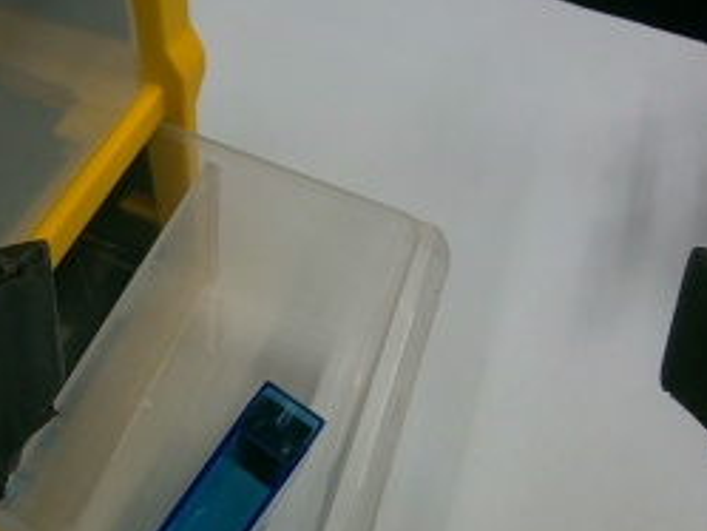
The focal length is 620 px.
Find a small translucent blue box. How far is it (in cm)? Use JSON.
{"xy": [234, 486], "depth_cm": 16.6}
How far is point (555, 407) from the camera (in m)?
0.266
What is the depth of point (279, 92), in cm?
35.9
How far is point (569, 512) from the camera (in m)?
0.241
